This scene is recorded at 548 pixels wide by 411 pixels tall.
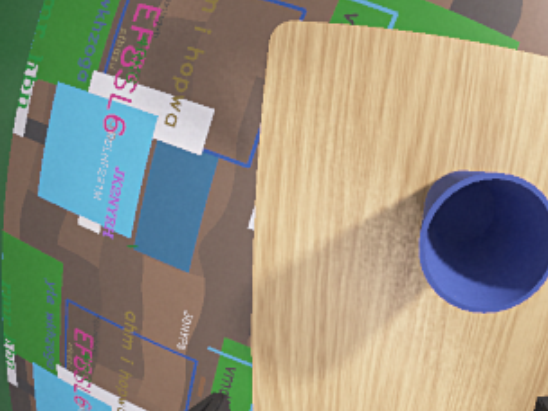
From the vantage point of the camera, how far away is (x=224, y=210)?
1.057 ft

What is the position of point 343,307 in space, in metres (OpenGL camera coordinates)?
(0.050, -0.075, -0.316)

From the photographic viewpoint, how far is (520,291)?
7.97 inches

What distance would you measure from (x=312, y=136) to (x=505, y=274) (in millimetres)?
154

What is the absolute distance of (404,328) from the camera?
1.014 feet

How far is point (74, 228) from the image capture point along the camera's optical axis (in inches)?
14.14

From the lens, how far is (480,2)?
0.250m

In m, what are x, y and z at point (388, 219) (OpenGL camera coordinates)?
(0.078, -0.009, -0.295)

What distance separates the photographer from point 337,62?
0.281m

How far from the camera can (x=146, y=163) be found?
12.97 inches

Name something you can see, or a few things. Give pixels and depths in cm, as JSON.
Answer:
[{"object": "cup", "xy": [487, 240], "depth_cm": 26.5}]

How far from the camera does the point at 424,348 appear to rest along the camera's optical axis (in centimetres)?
30.9
